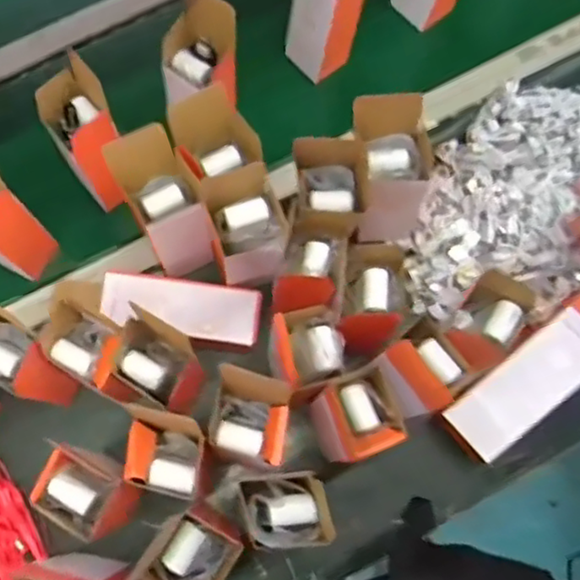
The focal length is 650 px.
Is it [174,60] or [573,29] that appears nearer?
[174,60]

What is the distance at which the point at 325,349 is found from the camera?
59.3 cm

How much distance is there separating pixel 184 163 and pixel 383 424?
0.30 meters

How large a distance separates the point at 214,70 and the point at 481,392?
43.9 centimetres

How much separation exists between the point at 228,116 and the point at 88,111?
0.503 ft

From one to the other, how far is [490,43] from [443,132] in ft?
1.02

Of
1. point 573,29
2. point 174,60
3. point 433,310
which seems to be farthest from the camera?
point 573,29

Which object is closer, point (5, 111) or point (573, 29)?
point (5, 111)

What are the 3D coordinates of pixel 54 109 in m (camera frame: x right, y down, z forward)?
(-0.254, -0.195, 0.659)

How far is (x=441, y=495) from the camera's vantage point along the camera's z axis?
753 mm

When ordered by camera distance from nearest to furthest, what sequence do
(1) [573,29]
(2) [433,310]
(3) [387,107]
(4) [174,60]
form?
(3) [387,107]
(4) [174,60]
(2) [433,310]
(1) [573,29]

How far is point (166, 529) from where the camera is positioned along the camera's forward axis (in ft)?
1.83

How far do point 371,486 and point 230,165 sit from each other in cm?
38.7

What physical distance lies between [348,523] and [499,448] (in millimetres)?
181

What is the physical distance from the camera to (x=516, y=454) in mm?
738

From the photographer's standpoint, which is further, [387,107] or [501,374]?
[501,374]

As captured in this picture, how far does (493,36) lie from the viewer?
3.549 feet

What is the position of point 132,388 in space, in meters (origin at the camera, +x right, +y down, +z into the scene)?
(-0.149, 0.091, 0.596)

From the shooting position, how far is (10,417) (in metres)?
0.74

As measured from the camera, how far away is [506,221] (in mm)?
761

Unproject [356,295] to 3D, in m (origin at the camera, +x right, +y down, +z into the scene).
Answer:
(0.061, 0.003, 0.648)

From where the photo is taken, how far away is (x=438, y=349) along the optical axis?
618 millimetres

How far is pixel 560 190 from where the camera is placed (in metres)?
0.77
